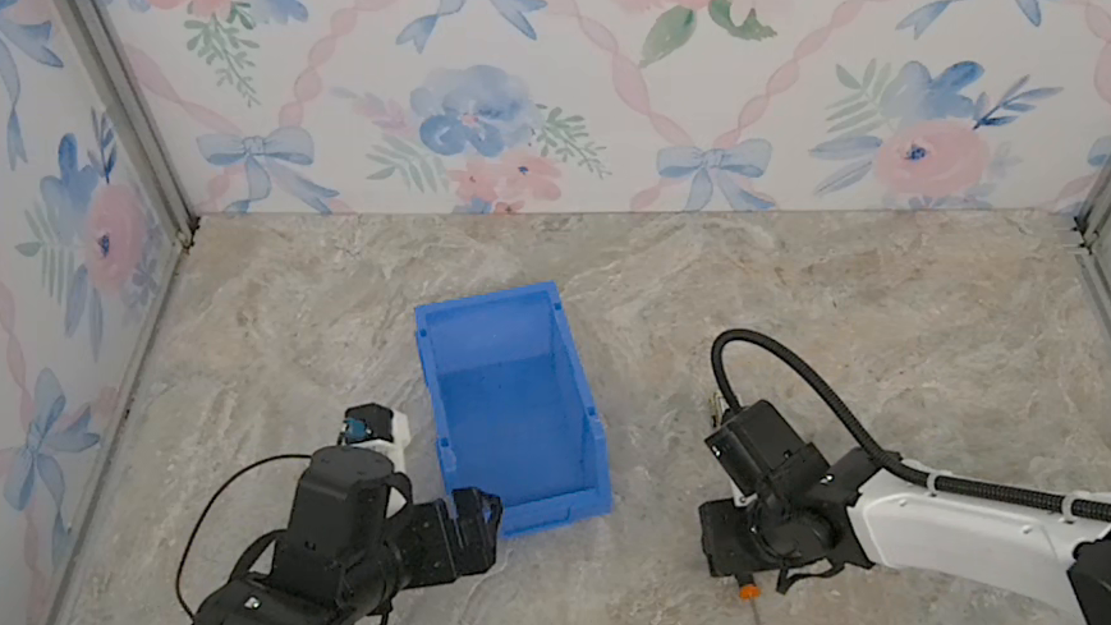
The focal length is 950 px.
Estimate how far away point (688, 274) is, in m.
1.176
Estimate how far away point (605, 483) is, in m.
0.914
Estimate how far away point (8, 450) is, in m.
0.909
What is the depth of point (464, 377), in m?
1.056
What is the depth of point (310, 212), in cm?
124.0
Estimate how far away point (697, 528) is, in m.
0.961
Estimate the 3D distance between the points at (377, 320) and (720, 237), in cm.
43.7
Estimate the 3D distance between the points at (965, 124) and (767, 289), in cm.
31.1
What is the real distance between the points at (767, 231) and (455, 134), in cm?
41.0
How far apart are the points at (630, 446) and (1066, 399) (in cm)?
48.7
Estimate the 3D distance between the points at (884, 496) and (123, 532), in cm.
74.5
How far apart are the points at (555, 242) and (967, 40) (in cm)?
52.8
